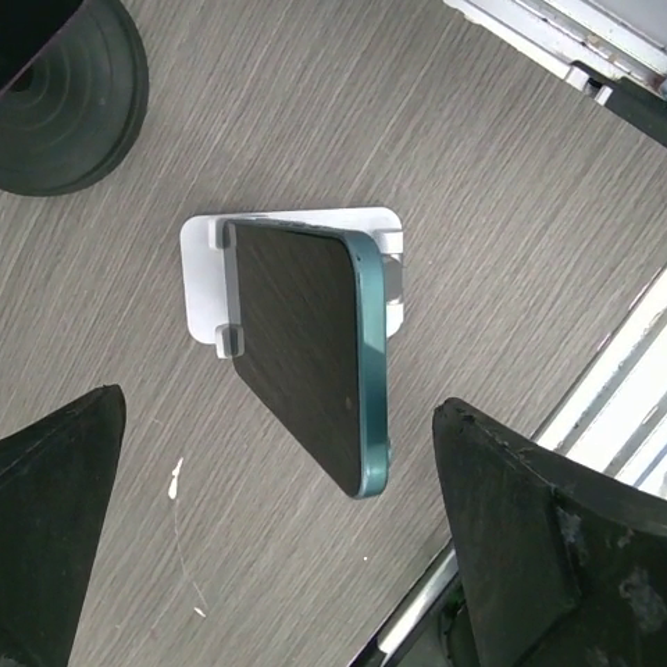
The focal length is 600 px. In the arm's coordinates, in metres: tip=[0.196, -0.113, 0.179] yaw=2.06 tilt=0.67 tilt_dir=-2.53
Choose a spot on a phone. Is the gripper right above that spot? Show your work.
Phone: at (306, 271)
Spot straight below the gripper: (291, 359)
Offset right in the picture ≈ 0.005 m
Offset up in the picture ≈ 0.029 m
Picture right, in the arm's axes = (cos(yaw), sin(yaw)) = (cos(2.06), sin(2.06)) = (-0.470, 0.883)
Picture up, in the arm's axes = (-sin(yaw), cos(yaw)) = (-0.883, -0.470)
Move = offset right × picture right + offset up × picture up = 0.005 × (-0.470, 0.883) + 0.029 × (-0.883, -0.470) = (-0.028, -0.009) m
Target = tip + move = (0.196, -0.113) + (-0.028, -0.009) = (0.168, -0.122) m
Distance to move = √((-0.028)² + (-0.009)²) = 0.029 m
Lined up (within 0.02 m)? 0.029 ≥ 0.02, so no
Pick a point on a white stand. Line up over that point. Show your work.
White stand: at (203, 292)
Spot straight below the gripper: (291, 359)
Offset right in the picture ≈ -0.056 m
Offset up in the picture ≈ 0.004 m
Picture right, in the arm's axes = (cos(yaw), sin(yaw)) = (cos(2.06), sin(2.06)) = (-0.470, 0.883)
Picture up, in the arm's axes = (-sin(yaw), cos(yaw)) = (-0.883, -0.470)
Move = offset right × picture right + offset up × picture up = -0.056 × (-0.470, 0.883) + 0.004 × (-0.883, -0.470) = (0.023, -0.051) m
Target = tip + move = (0.196, -0.113) + (0.023, -0.051) = (0.219, -0.164) m
Distance to move = √(0.023² + (-0.051)²) = 0.056 m
Lined up before the move (within 0.02 m)? 0.056 ≥ 0.02, so no
